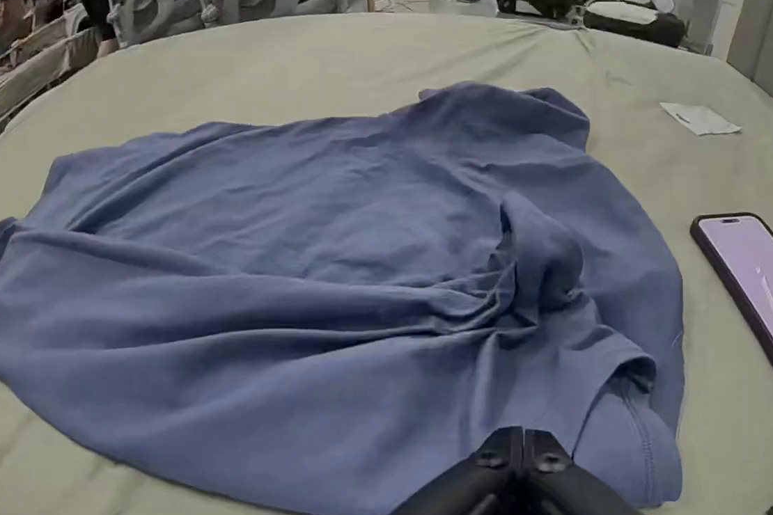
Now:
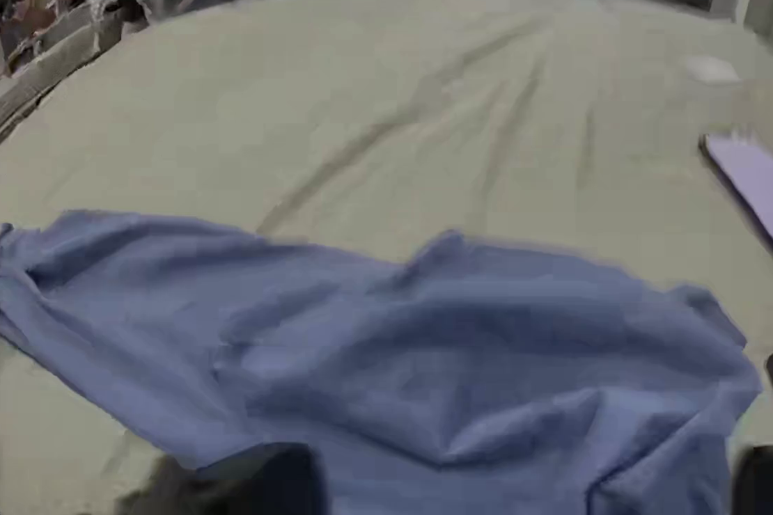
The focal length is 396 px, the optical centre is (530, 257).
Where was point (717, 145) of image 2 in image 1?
[712, 227]
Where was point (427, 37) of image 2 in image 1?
[386, 81]
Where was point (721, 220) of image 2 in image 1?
[720, 330]
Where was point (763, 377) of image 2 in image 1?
out of view
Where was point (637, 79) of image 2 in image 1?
[620, 137]
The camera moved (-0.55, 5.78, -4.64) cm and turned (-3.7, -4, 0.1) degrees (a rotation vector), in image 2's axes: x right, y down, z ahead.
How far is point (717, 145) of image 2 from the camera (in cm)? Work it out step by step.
Same point in image 1: (712, 227)
Lens distortion: too large to triangulate
Depth by eye ≈ 32.1 cm
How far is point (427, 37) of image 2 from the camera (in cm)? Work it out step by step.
Same point in image 1: (386, 81)
Lens distortion: too large to triangulate
Depth by eye ≈ 46.7 cm
